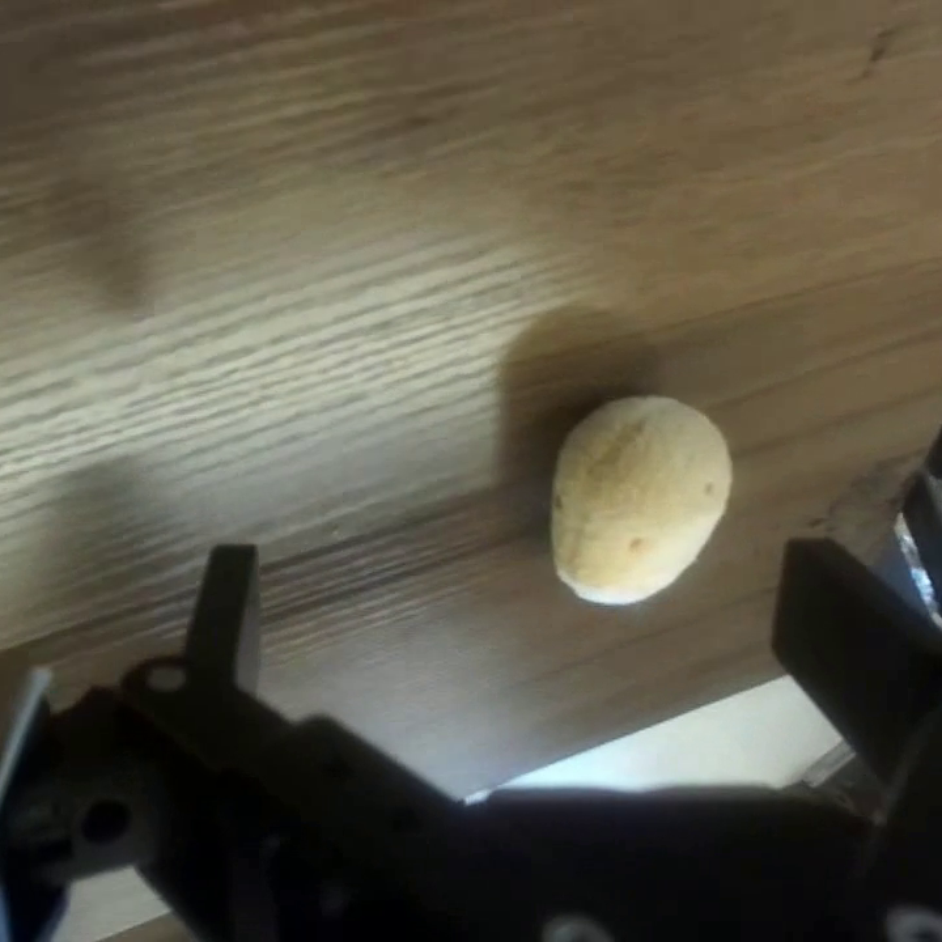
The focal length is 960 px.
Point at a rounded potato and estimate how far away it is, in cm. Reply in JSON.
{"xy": [640, 505], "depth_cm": 20.7}
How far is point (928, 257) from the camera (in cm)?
22.2
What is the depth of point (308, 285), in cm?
17.2
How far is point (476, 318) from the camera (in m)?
0.190
